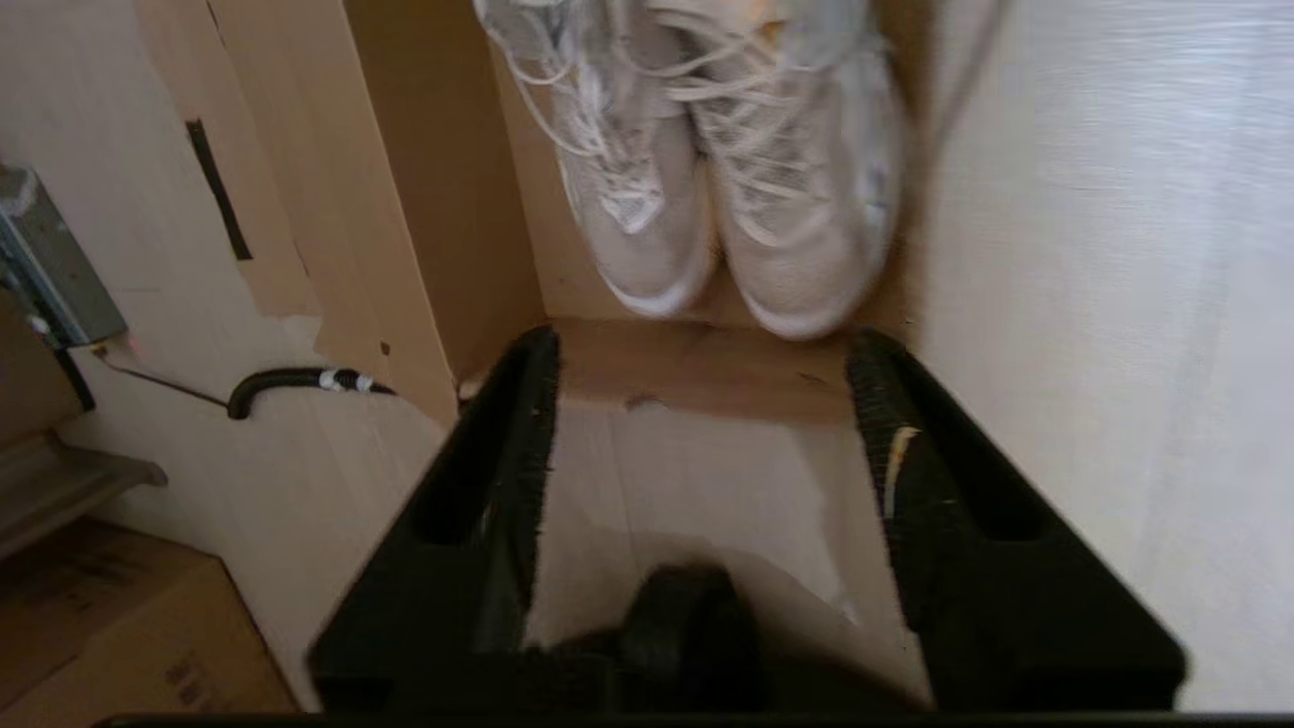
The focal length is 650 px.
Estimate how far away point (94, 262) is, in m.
0.853
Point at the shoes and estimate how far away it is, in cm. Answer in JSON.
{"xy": [799, 222], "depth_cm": 38.6}
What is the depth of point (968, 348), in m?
0.435
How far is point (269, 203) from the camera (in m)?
0.652
